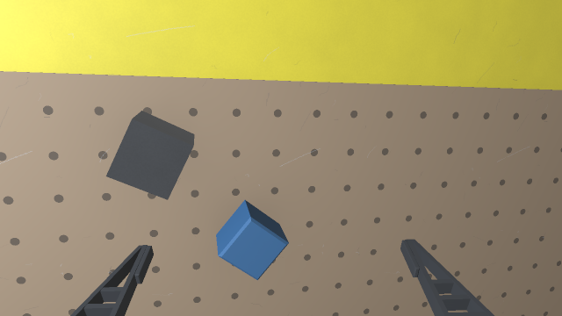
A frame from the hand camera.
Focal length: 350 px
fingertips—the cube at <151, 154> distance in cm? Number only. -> 7.1
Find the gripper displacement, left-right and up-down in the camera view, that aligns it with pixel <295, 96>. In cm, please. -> 1.1 right; 3.3 up
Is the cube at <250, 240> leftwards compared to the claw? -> Yes.
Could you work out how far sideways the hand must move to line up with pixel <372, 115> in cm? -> 5.8 right
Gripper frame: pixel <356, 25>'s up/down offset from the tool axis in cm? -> 6.8 up
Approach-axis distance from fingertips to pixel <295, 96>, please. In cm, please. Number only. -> 8.4
